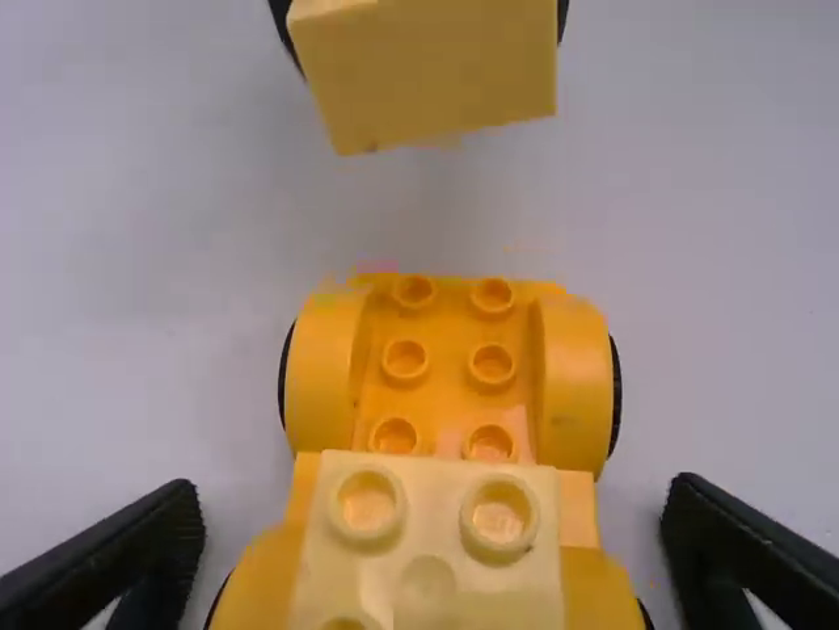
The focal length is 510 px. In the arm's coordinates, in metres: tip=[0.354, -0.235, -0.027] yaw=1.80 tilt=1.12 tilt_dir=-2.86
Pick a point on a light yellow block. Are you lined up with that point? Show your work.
Light yellow block: at (426, 532)
Going straight down, the gripper lands at: (433, 505)
Error right in the image ≈ 0.001 m
Error up in the image ≈ -0.012 m
Image right, in the arm's axes = (cos(yaw), sin(yaw)) = (cos(1.80), sin(1.80)) = (-0.227, 0.974)
Image up, in the arm's axes = (-sin(yaw), cos(yaw)) = (-0.974, -0.227)
Move = error right × image right + error up × image up = 0.001 × (-0.227, 0.974) + (-0.012) × (-0.974, -0.227) = (0.011, 0.004) m
New position = tip + move = (0.354, -0.235) + (0.011, 0.004) = (0.365, -0.231) m
Length of the move = √(0.011² + 0.004²) = 0.012 m
Lined up (within 0.02 m)? 0.012 < 0.02, so yes
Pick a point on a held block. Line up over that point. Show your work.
Held block: at (426, 64)
Going straight down, the gripper lands at: (433, 505)
Error right in the image ≈ 0.005 m
Error up in the image ≈ 0.043 m
Image right, in the arm's axes = (cos(yaw), sin(yaw)) = (cos(1.80), sin(1.80)) = (-0.227, 0.974)
Image up, in the arm's axes = (-sin(yaw), cos(yaw)) = (-0.974, -0.227)
Move = error right × image right + error up × image up = 0.005 × (-0.227, 0.974) + 0.043 × (-0.974, -0.227) = (-0.043, -0.005) m
New position = tip + move = (0.354, -0.235) + (-0.043, -0.005) = (0.311, -0.240) m
Length of the move = √((-0.043)² + (-0.005)²) = 0.043 m
Already lined up (within 0.02 m)? 0.043 ≥ 0.02, so no
